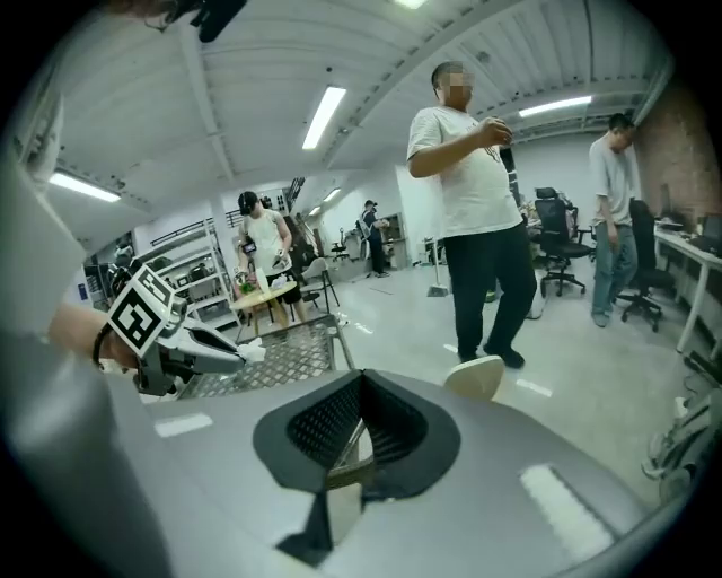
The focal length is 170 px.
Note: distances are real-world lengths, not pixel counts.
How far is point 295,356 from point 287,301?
132.8cm

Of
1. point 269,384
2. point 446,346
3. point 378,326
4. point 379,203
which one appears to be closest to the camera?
point 269,384

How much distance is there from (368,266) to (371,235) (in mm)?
1093

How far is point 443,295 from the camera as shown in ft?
6.892

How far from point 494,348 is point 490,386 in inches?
31.22

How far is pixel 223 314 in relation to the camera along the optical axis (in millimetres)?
2892

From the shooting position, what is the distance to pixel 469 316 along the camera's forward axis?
2.859 feet

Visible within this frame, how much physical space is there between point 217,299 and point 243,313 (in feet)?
2.621

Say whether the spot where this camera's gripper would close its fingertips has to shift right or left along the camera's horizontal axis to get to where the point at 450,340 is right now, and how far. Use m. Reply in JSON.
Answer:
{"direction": "right", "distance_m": 0.748}

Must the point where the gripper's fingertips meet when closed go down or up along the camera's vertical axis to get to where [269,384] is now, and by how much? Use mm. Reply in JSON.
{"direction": "down", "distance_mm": 221}

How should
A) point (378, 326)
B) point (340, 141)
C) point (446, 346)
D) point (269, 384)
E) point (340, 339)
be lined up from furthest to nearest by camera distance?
point (340, 141)
point (378, 326)
point (446, 346)
point (340, 339)
point (269, 384)

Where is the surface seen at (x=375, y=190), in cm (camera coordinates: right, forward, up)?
(31.9, 401.2, 248.4)

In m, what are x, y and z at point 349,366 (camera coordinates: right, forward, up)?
(-0.035, 0.422, -0.208)

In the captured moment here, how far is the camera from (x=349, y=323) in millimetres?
2019

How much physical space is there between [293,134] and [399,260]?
3244mm

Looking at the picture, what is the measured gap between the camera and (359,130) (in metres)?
2.104

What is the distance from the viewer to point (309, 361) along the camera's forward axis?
1.593ft

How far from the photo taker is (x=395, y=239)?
3799 mm

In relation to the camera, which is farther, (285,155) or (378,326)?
(285,155)

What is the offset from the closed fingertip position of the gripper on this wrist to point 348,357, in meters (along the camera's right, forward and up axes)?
(-0.034, 0.345, -0.142)

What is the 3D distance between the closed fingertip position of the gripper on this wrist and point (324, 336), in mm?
530

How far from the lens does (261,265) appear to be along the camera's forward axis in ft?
4.970

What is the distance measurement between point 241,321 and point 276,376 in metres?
3.332

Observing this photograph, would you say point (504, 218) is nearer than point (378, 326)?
Yes

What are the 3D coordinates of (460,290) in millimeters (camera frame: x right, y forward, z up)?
(517, 825, -19)

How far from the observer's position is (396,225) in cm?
384.2

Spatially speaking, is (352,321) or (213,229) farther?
(213,229)
